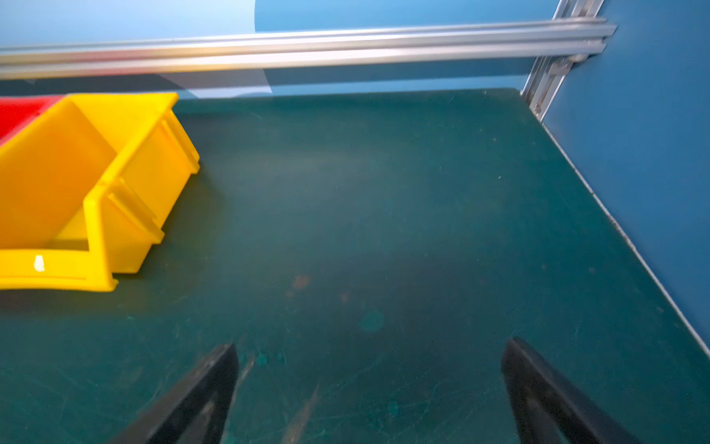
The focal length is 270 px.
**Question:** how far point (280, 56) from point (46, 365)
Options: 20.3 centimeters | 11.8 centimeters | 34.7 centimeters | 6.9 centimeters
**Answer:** 34.7 centimeters

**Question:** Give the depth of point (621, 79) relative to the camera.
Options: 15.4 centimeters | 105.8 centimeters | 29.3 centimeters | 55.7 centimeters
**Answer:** 29.3 centimeters

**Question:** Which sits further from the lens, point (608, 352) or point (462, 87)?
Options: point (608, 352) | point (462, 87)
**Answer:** point (462, 87)

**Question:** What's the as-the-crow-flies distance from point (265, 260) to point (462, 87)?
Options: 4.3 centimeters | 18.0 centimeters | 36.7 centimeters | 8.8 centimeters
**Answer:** 36.7 centimeters

